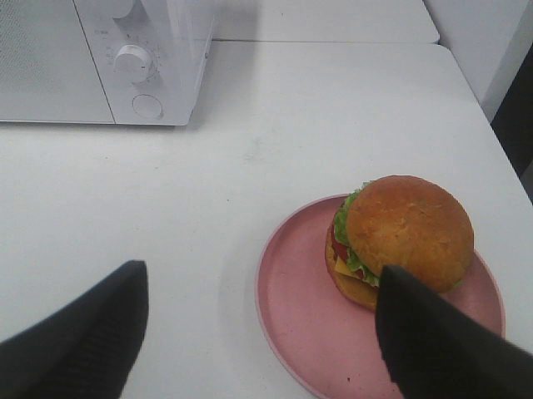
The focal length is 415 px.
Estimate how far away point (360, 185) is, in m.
0.477
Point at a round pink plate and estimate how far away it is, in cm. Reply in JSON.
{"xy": [317, 333], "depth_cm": 35.5}
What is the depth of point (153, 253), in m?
0.418
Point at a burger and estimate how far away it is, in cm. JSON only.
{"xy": [401, 240], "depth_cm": 31.0}
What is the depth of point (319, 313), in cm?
36.6
